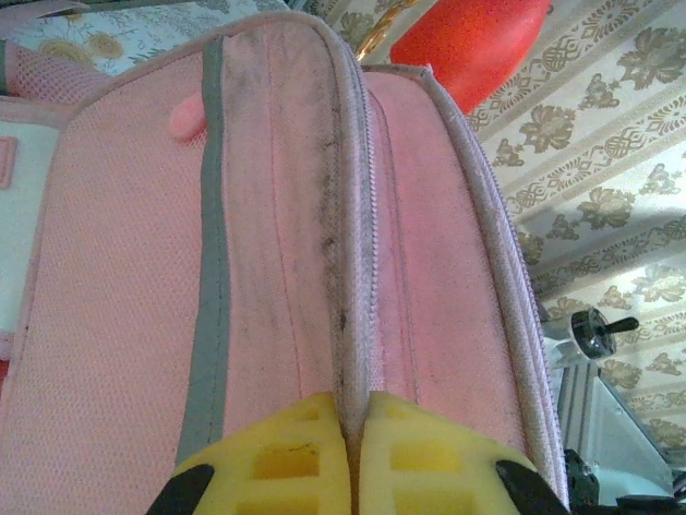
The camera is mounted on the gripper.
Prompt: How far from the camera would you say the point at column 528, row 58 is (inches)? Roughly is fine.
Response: 21

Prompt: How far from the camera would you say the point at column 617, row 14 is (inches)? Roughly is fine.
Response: 19

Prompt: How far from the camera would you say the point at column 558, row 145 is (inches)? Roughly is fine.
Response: 23

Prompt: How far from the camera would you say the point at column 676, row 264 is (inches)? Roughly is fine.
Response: 23

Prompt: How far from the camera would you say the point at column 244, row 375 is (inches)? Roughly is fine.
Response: 5

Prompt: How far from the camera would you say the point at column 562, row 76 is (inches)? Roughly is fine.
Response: 21

